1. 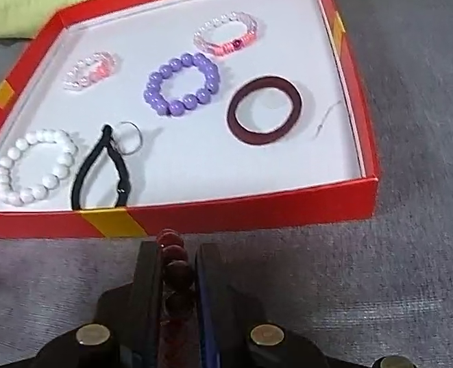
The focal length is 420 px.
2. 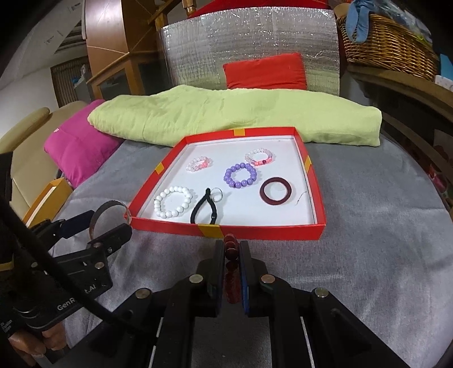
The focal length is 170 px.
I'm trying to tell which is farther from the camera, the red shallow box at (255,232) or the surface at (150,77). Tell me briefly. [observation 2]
The surface at (150,77).
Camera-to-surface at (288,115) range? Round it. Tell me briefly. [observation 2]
Somewhere near 36cm.
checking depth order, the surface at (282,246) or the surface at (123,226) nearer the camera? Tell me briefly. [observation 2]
Should be the surface at (123,226).
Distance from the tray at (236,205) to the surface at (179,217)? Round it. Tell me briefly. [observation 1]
Looks like 3cm.
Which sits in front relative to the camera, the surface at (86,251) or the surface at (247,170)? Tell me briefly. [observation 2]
Pretty sure it's the surface at (86,251).
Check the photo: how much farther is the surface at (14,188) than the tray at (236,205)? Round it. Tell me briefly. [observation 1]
It's 7cm farther away.
